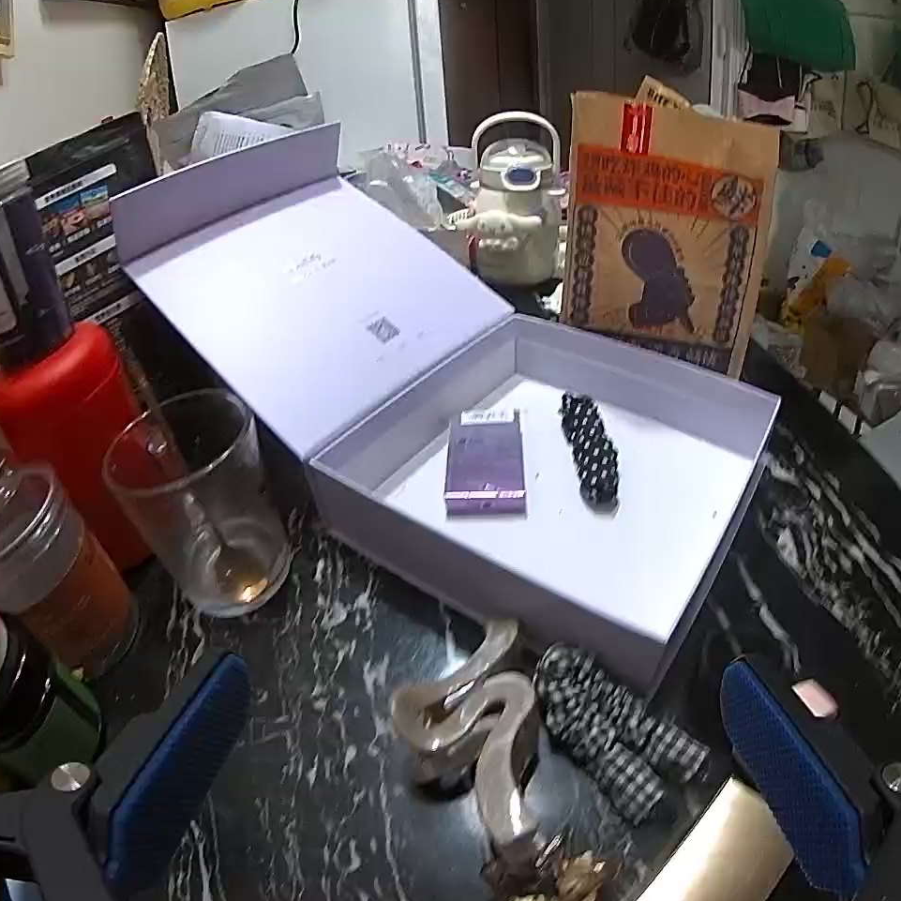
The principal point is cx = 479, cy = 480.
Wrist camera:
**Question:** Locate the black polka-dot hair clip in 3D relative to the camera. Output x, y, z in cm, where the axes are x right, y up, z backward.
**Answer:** (7.4, 2.0, -36.5)

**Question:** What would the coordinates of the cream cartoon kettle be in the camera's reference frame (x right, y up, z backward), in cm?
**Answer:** (3.2, 27.4, -55.3)

